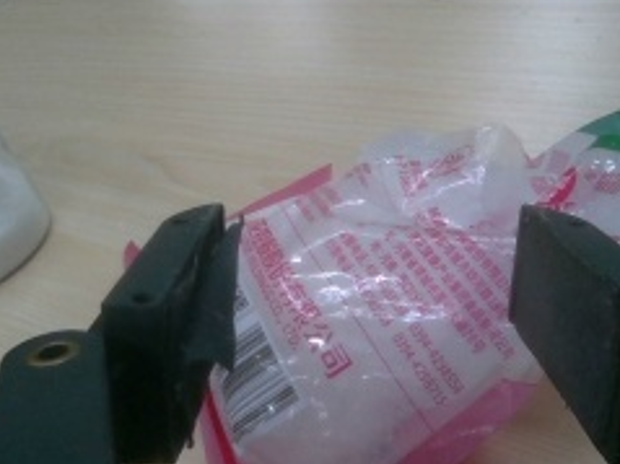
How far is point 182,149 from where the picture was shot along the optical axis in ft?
1.115

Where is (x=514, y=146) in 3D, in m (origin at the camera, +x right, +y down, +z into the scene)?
(0.078, -0.033, 0.211)

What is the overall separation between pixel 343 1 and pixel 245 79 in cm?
12.7

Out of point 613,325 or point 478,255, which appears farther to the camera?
point 478,255

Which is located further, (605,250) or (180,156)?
(180,156)

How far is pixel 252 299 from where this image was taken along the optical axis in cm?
17.0

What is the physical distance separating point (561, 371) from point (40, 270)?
0.265 m

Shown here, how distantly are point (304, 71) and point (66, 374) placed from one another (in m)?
0.340

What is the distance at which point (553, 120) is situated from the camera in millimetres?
285

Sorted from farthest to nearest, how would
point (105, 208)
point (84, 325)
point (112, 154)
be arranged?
1. point (112, 154)
2. point (105, 208)
3. point (84, 325)

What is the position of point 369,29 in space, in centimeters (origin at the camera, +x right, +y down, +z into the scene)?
(4.4, -14.8, 40.3)

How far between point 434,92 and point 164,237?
271 millimetres

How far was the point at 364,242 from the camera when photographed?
16.7 centimetres

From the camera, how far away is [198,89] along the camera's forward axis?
39.2 cm

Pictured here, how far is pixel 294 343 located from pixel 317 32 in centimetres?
32.0

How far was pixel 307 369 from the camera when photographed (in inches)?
5.89

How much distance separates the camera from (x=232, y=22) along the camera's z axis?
0.467m

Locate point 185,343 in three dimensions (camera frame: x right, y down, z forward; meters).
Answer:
(-0.016, 0.015, 0.076)

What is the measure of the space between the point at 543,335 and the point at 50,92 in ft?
1.460

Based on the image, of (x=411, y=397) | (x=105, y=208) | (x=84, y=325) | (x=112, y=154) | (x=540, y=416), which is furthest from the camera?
(x=112, y=154)

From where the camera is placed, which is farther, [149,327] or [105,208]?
[105,208]

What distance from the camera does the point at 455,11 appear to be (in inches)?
15.66

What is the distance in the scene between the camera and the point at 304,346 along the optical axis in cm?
15.3
